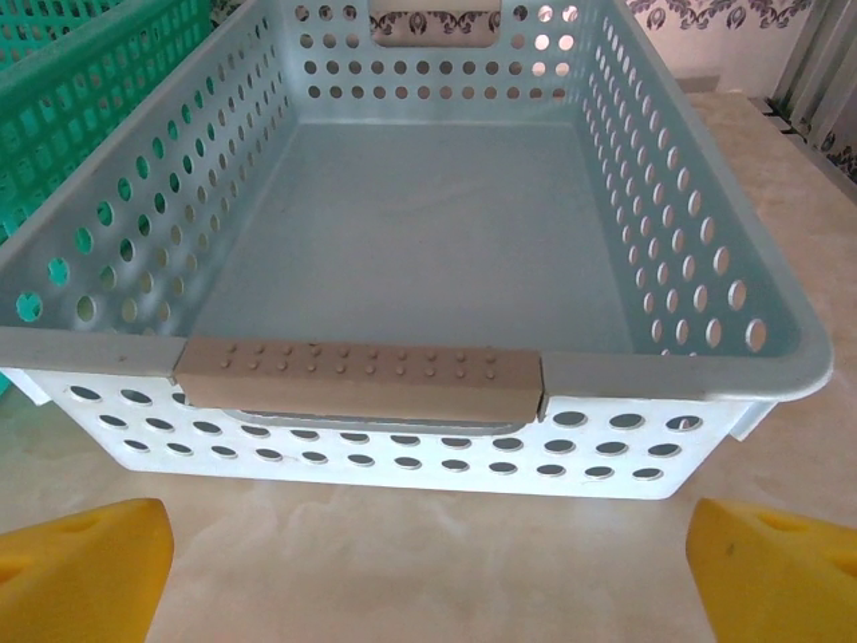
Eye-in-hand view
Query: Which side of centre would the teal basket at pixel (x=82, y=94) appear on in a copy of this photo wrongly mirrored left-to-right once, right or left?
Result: Right
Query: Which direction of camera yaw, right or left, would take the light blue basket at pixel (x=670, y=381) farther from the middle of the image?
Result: Left
